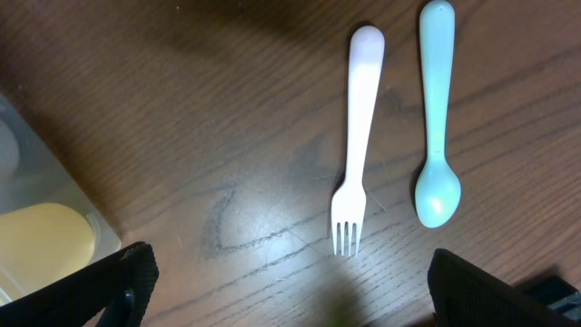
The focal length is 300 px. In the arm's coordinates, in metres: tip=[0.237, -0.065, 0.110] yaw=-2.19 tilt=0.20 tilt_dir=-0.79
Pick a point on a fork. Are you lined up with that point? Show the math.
Fork: at (368, 44)
Where the gripper would land: (282, 171)
Gap right in the picture ≈ 0.053 m
Gap up in the picture ≈ 0.087 m
Picture right, in the arm's axes = (cos(yaw), sin(yaw)) = (cos(-2.19), sin(-2.19)) = (-0.580, -0.814)
Picture up, in the arm's axes = (-sin(yaw), cos(yaw)) = (0.814, -0.580)
Move = gap right · picture right + gap up · picture up = 0.053 · (-0.580, -0.814) + 0.087 · (0.814, -0.580) = (0.040, -0.094) m
New position = tip + move = (0.237, -0.065) + (0.040, -0.094) = (0.277, -0.159) m
Distance to move = √(0.040² + (-0.094)²) = 0.102 m
Lined up (within 0.02 m)? 0.102 ≥ 0.02, so no
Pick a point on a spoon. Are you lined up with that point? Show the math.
Spoon: at (438, 191)
Where the gripper would land: (282, 171)
Gap right in the picture ≈ 0.111 m
Gap up in the picture ≈ -0.012 m
Picture right, in the arm's axes = (cos(yaw), sin(yaw)) = (cos(-2.19), sin(-2.19)) = (-0.580, -0.814)
Picture up, in the arm's axes = (-sin(yaw), cos(yaw)) = (0.814, -0.580)
Move = gap right · picture right + gap up · picture up = 0.111 · (-0.580, -0.814) + (-0.012) · (0.814, -0.580) = (-0.074, -0.083) m
New position = tip + move = (0.237, -0.065) + (-0.074, -0.083) = (0.163, -0.148) m
Distance to move = √((-0.074)² + (-0.083)²) = 0.111 m
Lined up (within 0.02 m)? 0.111 ≥ 0.02, so no
